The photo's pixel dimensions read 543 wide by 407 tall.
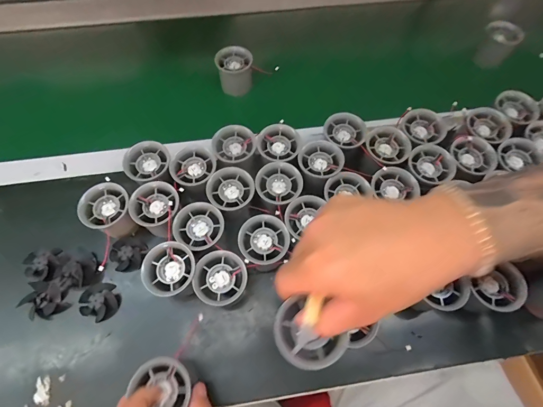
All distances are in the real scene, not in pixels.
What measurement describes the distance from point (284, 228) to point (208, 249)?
88 millimetres

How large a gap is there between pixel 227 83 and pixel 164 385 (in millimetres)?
421

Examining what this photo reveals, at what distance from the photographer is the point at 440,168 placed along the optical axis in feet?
1.257

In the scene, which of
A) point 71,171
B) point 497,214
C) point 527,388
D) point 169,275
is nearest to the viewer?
point 497,214

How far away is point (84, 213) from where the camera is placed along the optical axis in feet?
1.141

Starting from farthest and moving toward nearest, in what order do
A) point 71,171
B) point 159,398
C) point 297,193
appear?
1. point 71,171
2. point 297,193
3. point 159,398

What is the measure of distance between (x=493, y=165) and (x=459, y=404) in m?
0.301

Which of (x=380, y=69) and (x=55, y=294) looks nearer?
(x=55, y=294)

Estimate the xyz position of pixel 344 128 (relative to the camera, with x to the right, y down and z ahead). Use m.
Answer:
(0.099, -0.102, 0.411)

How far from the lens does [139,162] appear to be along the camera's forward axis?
0.383 m

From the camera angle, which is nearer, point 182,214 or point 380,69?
point 182,214

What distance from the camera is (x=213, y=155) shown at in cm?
38.3

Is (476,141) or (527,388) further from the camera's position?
(527,388)

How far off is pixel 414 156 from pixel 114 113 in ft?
2.369

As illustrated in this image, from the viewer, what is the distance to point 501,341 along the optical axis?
33.7 centimetres

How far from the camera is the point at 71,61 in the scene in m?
0.693

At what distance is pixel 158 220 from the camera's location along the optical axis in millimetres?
354

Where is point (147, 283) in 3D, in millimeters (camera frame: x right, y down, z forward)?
(-130, 83, 317)

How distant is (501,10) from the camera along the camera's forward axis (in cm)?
86.0

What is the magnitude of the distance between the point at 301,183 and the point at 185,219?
14.5 centimetres

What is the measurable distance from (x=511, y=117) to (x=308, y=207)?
317mm

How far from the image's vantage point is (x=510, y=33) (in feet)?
1.644

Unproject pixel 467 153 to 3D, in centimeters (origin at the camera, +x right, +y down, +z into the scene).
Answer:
(25.5, -6.5, 39.5)
